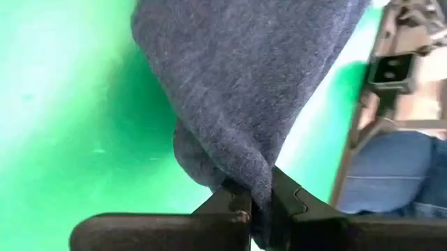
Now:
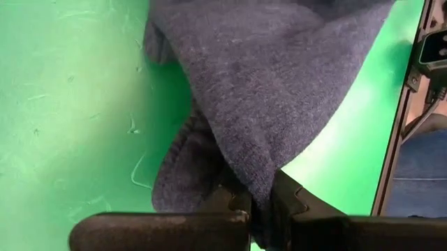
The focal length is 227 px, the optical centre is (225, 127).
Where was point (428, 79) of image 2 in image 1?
[377, 97]
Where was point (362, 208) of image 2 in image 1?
hidden
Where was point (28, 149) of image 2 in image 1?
out of view
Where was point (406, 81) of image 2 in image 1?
[360, 98]
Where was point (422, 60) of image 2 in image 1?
[374, 80]
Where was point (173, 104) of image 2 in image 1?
[140, 123]
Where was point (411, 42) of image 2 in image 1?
[366, 62]
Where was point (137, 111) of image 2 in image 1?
[103, 130]
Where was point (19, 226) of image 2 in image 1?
out of view
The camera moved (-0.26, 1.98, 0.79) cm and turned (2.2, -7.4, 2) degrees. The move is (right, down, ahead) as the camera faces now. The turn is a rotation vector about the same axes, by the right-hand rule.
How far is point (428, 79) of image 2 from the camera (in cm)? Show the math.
Match in image 1: (377, 97)
Lens distortion: small
Without the rotation = (377, 97) rotated by (-2.2, 7.4, -2) degrees = (422, 97)
Disparity in y = 97 - 79 = 18 px
Pixels from centre = 97 - 127 = -30 px
Depth = (focal length * move down - pixels from centre * move ahead) / disparity = (227 * 1.98 - (-30) * 0.79) / 18 = (449.46 - (-23.7)) / 18 = 473.16 / 18 = 26.3 cm
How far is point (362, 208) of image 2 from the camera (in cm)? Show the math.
Match in image 1: hidden, so can't triangulate
Depth by eye ~ 23.0 cm
